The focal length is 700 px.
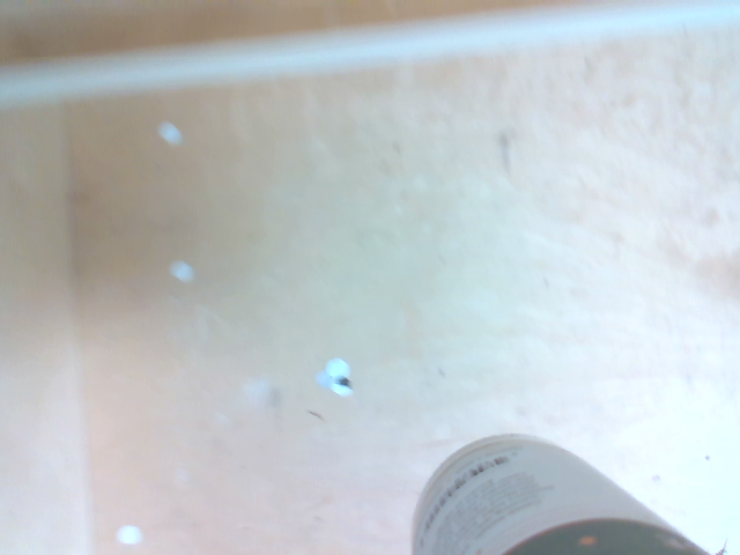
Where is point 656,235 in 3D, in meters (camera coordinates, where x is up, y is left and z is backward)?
(0.017, -0.131, -0.326)

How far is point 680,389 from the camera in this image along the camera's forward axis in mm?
323

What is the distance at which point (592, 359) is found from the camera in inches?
12.71

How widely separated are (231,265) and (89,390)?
0.273 ft

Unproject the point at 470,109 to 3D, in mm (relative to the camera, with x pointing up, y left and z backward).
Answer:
(75, -46, -325)

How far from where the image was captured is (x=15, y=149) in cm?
31.7

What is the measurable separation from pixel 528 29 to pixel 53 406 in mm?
272

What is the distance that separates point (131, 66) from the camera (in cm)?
31.9

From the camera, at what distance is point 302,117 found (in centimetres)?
32.1

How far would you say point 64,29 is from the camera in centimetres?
31.8

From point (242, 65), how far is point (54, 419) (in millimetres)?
177

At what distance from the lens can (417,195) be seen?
1.068 feet

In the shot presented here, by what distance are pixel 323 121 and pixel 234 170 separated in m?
0.046

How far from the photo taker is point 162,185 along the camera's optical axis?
1.047 feet

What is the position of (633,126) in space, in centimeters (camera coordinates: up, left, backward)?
(6.7, -12.1, -32.7)

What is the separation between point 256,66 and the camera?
32.0 cm

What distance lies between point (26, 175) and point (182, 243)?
0.075 metres

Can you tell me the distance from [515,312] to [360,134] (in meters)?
0.109
